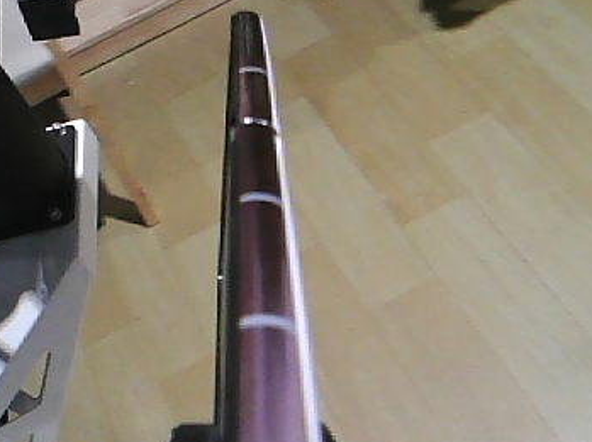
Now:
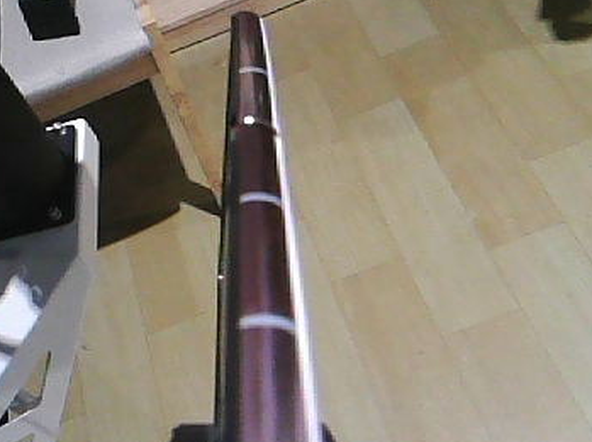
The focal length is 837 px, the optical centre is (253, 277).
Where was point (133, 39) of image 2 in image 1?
[42, 63]
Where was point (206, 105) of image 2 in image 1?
[119, 120]
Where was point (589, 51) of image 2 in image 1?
[470, 36]
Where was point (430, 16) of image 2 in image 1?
[321, 18]
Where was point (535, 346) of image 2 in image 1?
[453, 310]
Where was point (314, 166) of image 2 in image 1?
hidden
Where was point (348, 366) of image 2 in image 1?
hidden
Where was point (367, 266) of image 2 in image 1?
hidden
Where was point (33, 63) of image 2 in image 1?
out of view
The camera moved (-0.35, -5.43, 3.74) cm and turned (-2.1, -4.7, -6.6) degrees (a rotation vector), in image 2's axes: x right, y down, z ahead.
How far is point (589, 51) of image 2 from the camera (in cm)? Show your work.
Match in image 1: (470, 36)
Lens distortion: small
With the camera's turn undone = (470, 36) rotated by (2.1, 4.7, 6.6) degrees = (577, 27)
Shift in y = 27 - 51 = -24 px
Pixels from centre = 27 - 277 = -250 px
Depth = (focal length * move down - pixels from centre * move ahead) / shift = (837 * (-5.43) - (-250) * 3.74) / (-24) = (-4544.91 - (-935)) / (-24) = -3609.91 / (-24) = 150.4 cm
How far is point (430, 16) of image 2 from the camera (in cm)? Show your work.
Match in image 1: (321, 18)
Lens distortion: small
With the camera's turn undone = (321, 18) rotated by (2.1, 4.7, 6.6) degrees = (424, -5)
Shift in y = -5 - 16 = -21 px
Pixels from centre = -5 - 277 = -282 px
Depth = (focal length * move down - pixels from centre * move ahead) / shift = (837 * (-5.43) - (-282) * 3.74) / (-21) = (-4544.91 - (-1054.68)) / (-21) = -3490.23 / (-21) = 166.2 cm
